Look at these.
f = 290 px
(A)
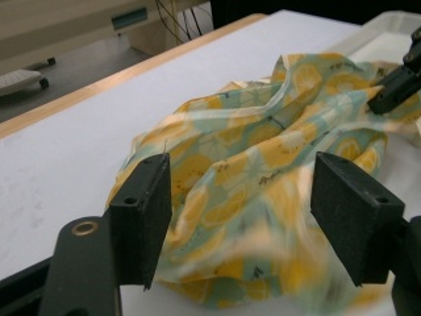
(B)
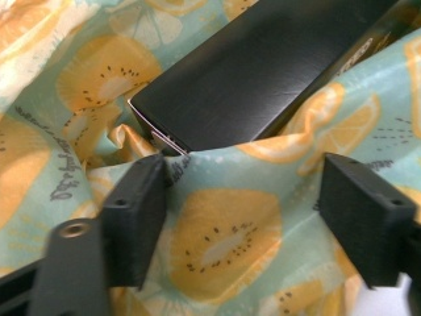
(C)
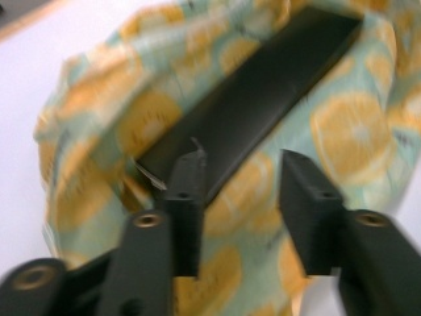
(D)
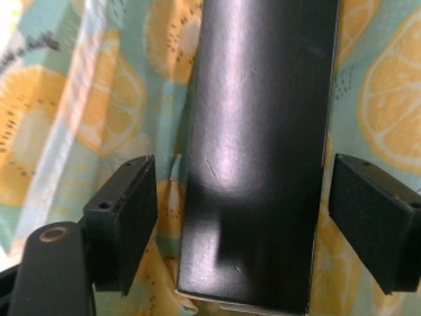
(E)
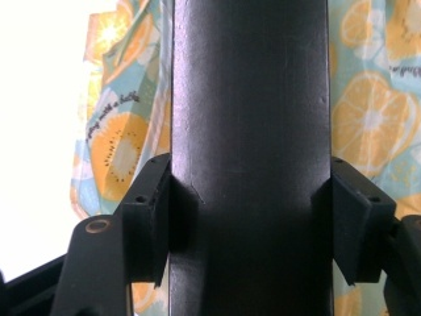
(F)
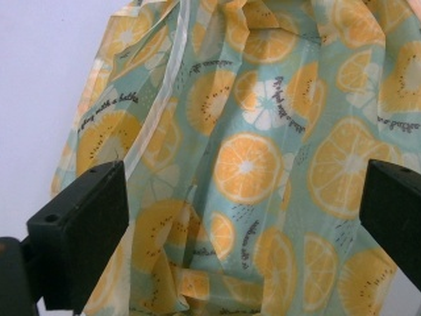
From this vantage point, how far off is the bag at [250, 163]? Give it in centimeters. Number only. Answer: 21.5
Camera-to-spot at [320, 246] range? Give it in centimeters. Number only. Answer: 14.0
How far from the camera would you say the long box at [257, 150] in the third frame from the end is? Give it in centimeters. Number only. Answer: 8.9
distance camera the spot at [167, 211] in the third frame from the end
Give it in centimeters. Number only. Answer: 14.0
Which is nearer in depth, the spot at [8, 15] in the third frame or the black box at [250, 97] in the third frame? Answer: black box at [250, 97] in the third frame
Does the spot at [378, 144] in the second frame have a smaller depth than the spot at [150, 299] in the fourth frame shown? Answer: yes
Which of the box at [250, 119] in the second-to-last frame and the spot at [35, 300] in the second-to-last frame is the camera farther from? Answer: box at [250, 119] in the second-to-last frame
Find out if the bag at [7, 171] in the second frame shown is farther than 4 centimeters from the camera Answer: yes
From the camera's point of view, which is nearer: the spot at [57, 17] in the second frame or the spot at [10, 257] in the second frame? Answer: spot at [10, 257] in the second frame
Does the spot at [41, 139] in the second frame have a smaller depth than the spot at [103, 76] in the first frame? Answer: yes
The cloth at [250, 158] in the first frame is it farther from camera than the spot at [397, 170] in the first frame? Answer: no
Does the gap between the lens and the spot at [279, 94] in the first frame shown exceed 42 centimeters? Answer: no
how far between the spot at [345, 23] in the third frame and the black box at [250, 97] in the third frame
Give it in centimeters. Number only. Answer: 10.6
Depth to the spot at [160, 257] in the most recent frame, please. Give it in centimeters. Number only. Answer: 18.4
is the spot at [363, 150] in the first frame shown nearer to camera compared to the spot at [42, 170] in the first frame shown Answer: yes
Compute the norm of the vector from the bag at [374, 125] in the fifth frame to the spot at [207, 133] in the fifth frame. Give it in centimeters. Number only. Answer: 9.8
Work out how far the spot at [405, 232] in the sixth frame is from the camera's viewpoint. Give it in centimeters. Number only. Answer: 7.7
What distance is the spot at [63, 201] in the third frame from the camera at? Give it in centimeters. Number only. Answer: 12.9
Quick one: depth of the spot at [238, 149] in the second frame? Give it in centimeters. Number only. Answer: 9.5
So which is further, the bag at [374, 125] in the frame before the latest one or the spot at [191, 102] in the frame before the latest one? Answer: bag at [374, 125] in the frame before the latest one
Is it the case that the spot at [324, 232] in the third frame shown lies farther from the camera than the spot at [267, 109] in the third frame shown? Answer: no
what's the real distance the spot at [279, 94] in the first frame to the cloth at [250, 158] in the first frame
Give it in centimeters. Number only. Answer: 9.2
